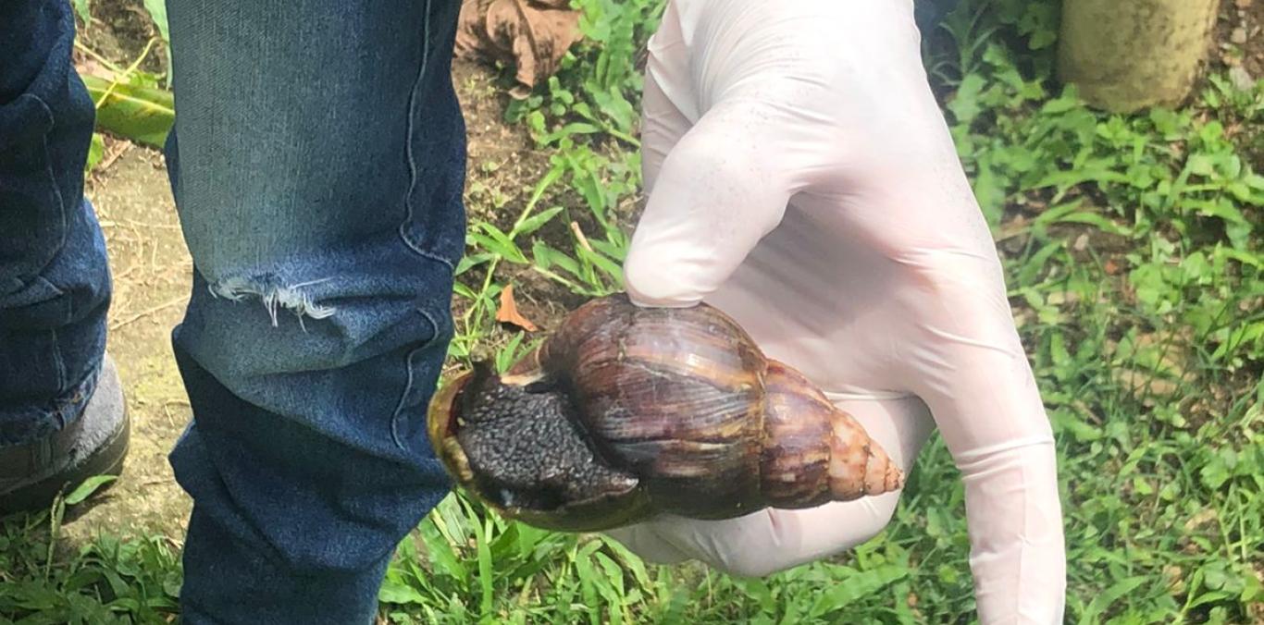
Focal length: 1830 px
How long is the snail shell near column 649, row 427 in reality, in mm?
~123 mm
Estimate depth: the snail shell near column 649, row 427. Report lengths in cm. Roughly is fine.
~48 cm
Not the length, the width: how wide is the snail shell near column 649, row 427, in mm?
~56 mm
